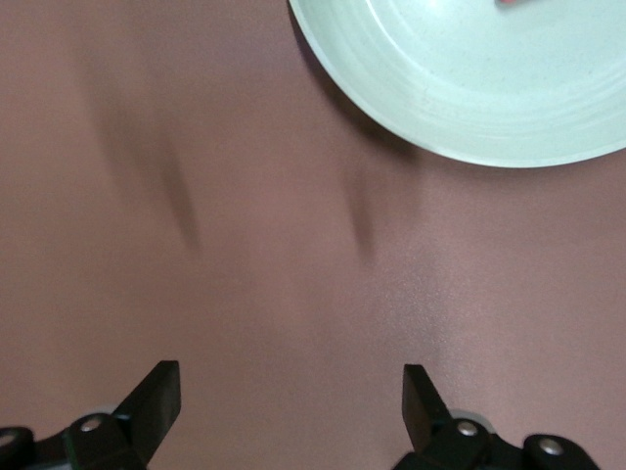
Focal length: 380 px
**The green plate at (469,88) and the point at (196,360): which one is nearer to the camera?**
The green plate at (469,88)

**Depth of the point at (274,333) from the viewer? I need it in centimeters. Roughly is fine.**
22 centimeters

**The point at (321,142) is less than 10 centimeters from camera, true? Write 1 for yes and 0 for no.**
0

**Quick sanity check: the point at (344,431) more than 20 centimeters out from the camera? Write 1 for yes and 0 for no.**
1

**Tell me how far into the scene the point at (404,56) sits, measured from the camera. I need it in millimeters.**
166 millimeters

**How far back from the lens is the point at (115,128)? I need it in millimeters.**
195 millimeters

